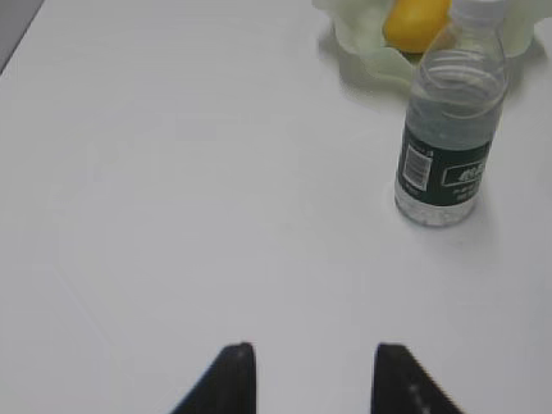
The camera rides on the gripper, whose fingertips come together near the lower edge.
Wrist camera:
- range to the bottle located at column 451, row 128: 38.8 centimeters
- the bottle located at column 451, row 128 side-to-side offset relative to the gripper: 9.0 centimeters to the right
